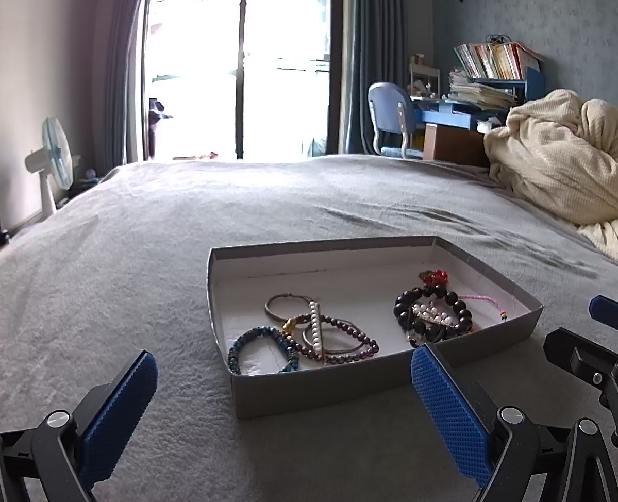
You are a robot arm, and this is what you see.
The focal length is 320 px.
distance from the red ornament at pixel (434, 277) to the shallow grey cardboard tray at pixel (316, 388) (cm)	22.4
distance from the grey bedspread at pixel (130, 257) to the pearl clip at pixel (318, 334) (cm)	26.3
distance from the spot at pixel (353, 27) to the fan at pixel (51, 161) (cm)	229.5
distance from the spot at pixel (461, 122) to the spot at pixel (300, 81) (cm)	155.8
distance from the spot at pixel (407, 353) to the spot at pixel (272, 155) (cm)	275.6
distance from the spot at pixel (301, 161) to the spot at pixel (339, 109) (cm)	169.1
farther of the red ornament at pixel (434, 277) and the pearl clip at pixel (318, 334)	red ornament
